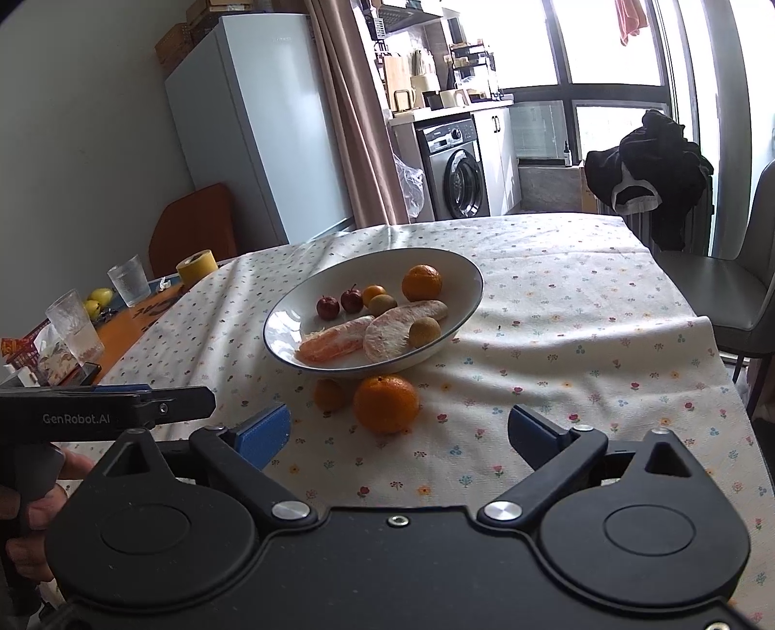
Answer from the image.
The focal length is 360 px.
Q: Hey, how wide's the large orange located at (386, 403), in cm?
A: 4.3 centimetres
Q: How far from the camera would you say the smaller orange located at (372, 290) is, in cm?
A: 35.9 centimetres
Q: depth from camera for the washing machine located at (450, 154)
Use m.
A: 1.752 metres
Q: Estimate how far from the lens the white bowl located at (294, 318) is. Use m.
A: 0.358 metres
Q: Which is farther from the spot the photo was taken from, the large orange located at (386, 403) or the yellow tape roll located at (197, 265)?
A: the yellow tape roll
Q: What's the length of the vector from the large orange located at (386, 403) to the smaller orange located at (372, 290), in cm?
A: 16.0 centimetres
